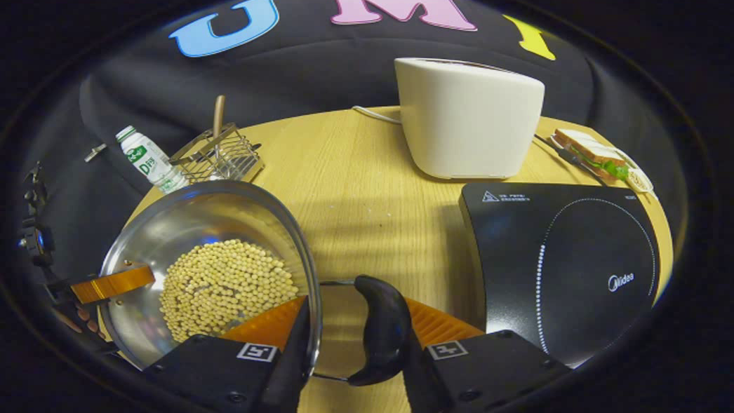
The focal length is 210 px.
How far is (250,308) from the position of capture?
14.9 centimetres

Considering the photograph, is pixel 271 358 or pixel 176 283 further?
pixel 176 283

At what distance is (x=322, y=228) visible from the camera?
215 mm

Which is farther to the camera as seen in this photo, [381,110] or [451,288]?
[381,110]

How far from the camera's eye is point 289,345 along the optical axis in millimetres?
68

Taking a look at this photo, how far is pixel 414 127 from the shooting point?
9.01 inches

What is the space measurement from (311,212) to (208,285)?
154 millimetres

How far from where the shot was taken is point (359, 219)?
0.702 feet

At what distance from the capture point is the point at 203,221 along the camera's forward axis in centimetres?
18.4

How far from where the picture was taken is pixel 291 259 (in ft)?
0.564

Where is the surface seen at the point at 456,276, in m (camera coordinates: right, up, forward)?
(0.078, -0.065, 0.159)

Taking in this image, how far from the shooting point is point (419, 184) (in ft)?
0.779

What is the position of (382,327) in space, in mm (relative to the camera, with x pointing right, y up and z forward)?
(9, -67, 90)

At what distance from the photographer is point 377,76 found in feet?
1.674

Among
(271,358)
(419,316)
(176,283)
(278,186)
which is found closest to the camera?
(271,358)

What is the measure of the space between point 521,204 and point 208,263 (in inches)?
12.72

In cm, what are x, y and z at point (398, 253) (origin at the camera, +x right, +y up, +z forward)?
(2.9, -4.6, 18.2)

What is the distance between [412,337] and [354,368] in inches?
3.27

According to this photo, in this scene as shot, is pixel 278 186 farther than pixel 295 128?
No

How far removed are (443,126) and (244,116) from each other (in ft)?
2.206

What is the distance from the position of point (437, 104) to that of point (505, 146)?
9.0 cm

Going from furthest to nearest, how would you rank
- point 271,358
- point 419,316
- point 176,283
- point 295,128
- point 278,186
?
point 295,128 → point 278,186 → point 176,283 → point 419,316 → point 271,358

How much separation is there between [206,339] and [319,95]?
0.695 meters
